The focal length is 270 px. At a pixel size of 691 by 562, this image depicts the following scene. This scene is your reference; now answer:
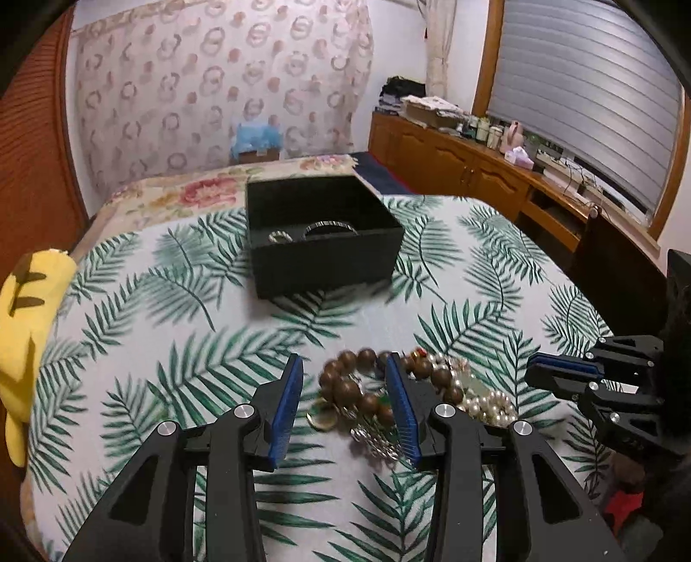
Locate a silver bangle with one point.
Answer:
[331, 227]

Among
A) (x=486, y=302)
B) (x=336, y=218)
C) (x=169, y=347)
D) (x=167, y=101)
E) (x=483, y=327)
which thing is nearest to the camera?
(x=169, y=347)

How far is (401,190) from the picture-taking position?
1.111m

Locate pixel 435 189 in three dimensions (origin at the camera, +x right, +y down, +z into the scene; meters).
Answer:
(0.598, -0.687, 1.588)

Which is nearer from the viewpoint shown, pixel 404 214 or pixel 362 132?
pixel 404 214

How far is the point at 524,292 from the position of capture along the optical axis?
0.267 m

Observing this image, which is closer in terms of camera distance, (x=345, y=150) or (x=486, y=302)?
(x=486, y=302)

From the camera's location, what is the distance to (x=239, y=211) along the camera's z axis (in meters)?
0.315

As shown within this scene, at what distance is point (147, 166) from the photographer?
4.636 feet

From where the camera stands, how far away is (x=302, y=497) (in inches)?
4.63

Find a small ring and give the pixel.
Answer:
(280,236)

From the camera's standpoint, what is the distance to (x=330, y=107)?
68.00 inches

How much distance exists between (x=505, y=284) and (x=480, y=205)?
0.750 feet

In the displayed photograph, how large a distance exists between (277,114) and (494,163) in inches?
61.69

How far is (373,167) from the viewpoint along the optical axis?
4.258ft

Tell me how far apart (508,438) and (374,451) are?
9.5 cm

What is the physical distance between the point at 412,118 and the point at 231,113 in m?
1.325

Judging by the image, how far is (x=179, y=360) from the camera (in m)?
0.169

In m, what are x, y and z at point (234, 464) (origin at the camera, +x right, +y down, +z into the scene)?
(-0.029, 0.044, 0.054)
